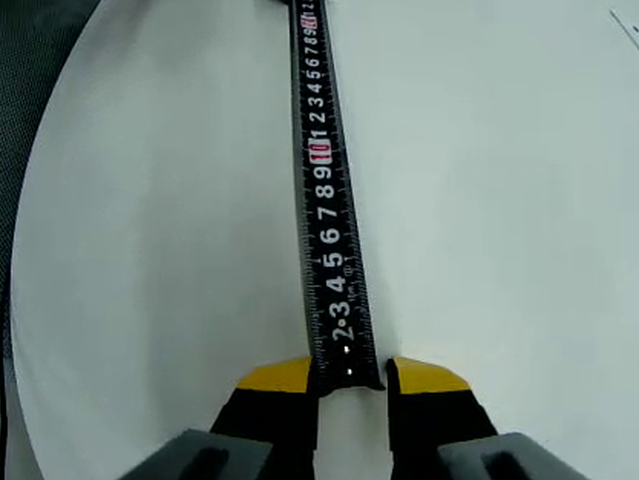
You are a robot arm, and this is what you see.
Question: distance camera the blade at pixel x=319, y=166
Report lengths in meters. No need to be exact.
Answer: approx. 0.14 meters

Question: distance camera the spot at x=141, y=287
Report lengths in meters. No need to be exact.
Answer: approx. 0.15 meters

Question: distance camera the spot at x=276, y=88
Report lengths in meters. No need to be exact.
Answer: approx. 0.17 meters

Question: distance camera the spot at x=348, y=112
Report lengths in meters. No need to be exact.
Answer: approx. 0.16 meters

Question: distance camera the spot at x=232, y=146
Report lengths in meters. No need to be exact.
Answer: approx. 0.16 meters

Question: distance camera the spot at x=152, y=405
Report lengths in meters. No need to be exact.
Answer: approx. 0.14 meters

